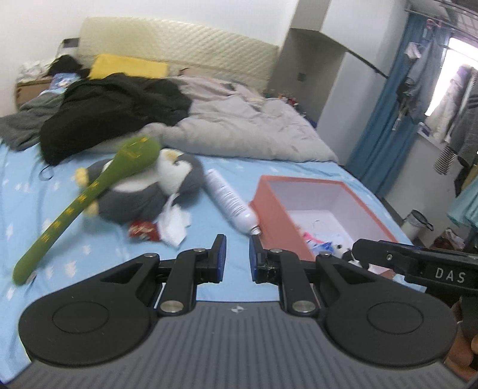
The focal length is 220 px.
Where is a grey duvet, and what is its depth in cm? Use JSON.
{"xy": [254, 129], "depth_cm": 85.4}
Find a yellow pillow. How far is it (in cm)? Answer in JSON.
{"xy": [128, 67], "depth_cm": 139.0}
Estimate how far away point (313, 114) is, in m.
2.029
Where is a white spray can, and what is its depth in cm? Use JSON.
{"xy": [230, 200], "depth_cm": 55.4}
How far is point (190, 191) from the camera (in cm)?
52.9
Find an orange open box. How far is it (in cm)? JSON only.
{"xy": [275, 215], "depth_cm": 48.4}
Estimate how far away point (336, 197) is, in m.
0.685
